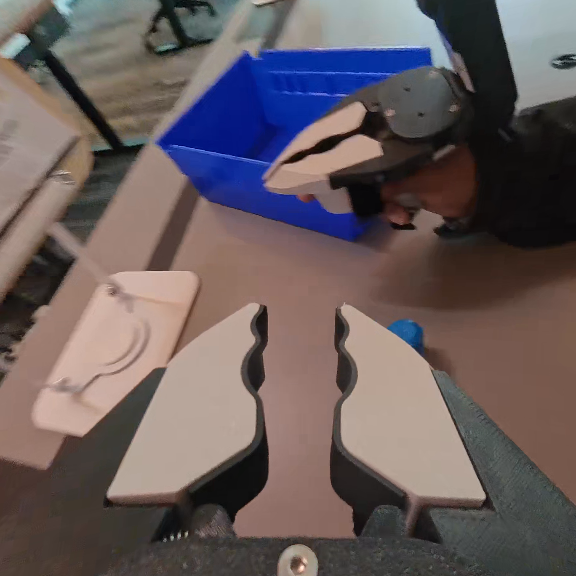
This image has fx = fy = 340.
Q1. Say the depth of pixel (420, 213).
A1. Roughly 41.3 cm.

Q2. What's the camera depth reading for pixel (356, 199)?
A2. Roughly 28.3 cm.

Q3. Ranking pixel (460, 284) and pixel (71, 383) by distance from the camera, which comes out farther?
A3. Pixel (71, 383).

Q4. Length of the straight line joining pixel (420, 213) and pixel (356, 199)?
A4. Roughly 16.7 cm.

Q5. Would you say pixel (207, 45) sits under 210 cm away from the camera?
A5. No.

Q6. What's the distance to pixel (85, 396) from the camera position?
A6. Roughly 40.0 cm.

Q7. depth from camera for pixel (322, 210)
A7. Roughly 39.3 cm.

